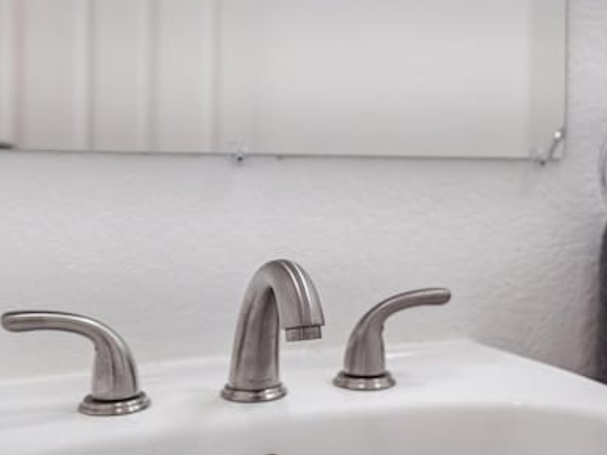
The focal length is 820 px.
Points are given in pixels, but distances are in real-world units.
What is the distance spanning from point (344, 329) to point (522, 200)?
0.90 feet

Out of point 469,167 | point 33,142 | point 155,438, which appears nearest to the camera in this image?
point 155,438

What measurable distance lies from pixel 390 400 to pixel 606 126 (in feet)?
1.62

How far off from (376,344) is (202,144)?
273 mm

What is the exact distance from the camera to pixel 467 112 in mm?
950

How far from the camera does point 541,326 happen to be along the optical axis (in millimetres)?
992

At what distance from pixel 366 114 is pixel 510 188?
8.1 inches

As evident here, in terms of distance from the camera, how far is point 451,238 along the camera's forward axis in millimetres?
954

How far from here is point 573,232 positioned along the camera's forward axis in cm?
101

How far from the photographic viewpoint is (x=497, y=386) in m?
0.78

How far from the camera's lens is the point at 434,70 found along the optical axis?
37.0 inches

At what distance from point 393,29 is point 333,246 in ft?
0.85

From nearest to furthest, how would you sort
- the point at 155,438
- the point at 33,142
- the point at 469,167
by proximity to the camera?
the point at 155,438
the point at 33,142
the point at 469,167

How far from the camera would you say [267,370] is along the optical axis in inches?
29.5

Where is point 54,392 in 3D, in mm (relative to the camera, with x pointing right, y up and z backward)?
(-227, -152, -781)

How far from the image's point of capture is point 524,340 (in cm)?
99

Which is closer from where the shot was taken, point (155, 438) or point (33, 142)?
point (155, 438)

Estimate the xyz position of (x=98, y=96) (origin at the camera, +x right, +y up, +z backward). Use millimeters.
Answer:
(-203, 131, -831)

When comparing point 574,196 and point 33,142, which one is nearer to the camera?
point 33,142

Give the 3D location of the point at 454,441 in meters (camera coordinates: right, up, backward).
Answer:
(0.14, -0.20, -0.74)

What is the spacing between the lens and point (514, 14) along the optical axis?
96 centimetres

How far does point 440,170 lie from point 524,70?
0.54 feet
